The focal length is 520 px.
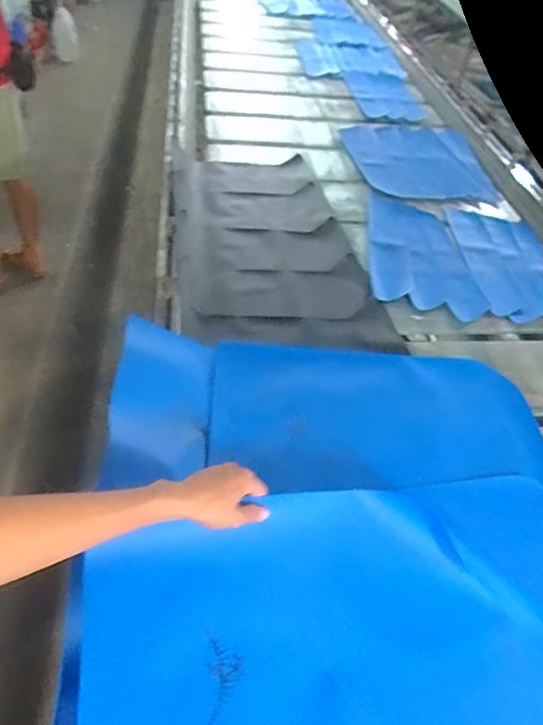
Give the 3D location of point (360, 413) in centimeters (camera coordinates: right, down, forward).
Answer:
(16.8, 9.5, 97.7)

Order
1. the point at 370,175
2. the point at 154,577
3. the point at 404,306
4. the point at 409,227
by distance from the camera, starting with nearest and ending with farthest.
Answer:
the point at 154,577 < the point at 404,306 < the point at 409,227 < the point at 370,175

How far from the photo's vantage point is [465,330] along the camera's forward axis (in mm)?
1165

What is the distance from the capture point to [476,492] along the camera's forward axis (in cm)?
83.9

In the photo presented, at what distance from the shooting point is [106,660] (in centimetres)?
52.1

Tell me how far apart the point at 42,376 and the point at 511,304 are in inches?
68.53

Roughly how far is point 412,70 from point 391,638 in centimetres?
258.3

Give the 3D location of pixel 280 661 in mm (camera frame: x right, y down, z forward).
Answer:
(10, 337, 585)

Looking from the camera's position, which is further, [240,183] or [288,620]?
[240,183]

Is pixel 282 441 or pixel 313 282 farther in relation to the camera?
pixel 313 282

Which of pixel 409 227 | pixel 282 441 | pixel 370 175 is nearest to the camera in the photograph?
pixel 282 441

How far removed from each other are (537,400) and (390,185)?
2.967 ft

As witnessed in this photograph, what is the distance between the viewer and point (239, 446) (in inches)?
34.76

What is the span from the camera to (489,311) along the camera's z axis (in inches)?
47.67

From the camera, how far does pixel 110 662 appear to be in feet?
1.71

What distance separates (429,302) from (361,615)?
0.77 meters

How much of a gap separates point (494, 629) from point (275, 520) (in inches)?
12.21

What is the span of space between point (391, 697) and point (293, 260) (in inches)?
37.41

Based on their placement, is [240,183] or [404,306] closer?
[404,306]

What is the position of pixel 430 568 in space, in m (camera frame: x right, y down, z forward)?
(0.211, 0.273, 0.689)

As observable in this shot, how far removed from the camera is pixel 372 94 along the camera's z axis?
2247 mm

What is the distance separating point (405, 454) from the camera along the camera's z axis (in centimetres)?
91.6

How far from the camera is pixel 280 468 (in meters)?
0.88
